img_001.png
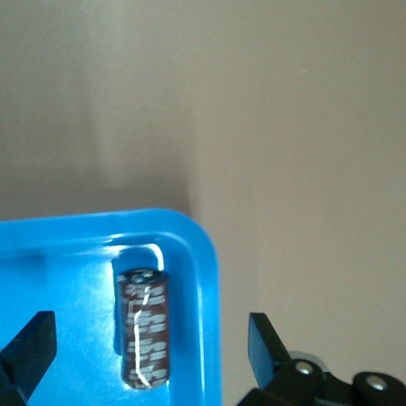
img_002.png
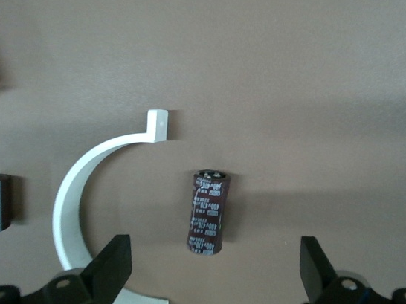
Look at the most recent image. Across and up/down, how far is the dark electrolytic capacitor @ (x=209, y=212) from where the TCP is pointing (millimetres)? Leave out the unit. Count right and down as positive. -8, -5
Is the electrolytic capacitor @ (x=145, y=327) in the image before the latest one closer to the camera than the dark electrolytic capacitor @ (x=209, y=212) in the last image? Yes.
